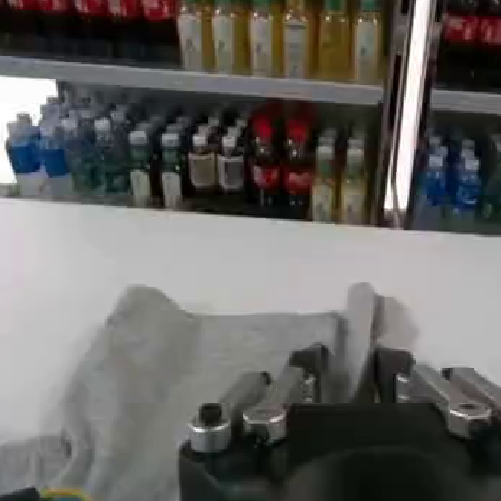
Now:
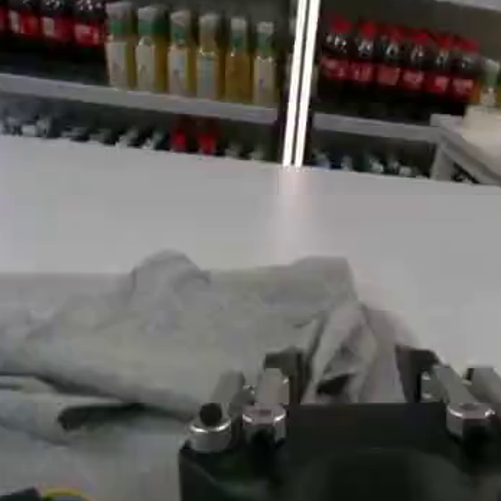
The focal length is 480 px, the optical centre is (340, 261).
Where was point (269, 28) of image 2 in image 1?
out of view
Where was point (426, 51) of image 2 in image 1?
out of view
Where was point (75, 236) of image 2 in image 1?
out of view
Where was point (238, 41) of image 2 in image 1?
out of view
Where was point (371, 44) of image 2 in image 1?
out of view
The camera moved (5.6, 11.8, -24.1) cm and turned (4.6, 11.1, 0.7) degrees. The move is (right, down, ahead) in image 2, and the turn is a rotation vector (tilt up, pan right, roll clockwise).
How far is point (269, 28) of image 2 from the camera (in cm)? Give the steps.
Same point in image 1: out of view, so can't triangulate
Estimated depth ≈ 119.5 cm
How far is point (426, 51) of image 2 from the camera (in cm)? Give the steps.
Same point in image 1: out of view, so can't triangulate
Estimated depth ≈ 126.0 cm
